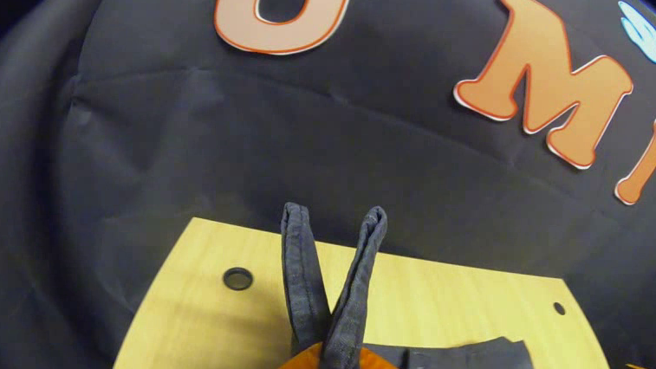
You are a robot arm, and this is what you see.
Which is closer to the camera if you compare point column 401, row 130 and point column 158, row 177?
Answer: Point column 401, row 130.
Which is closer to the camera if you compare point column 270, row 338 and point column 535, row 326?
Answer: Point column 270, row 338.
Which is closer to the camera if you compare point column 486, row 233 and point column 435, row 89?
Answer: Point column 435, row 89.
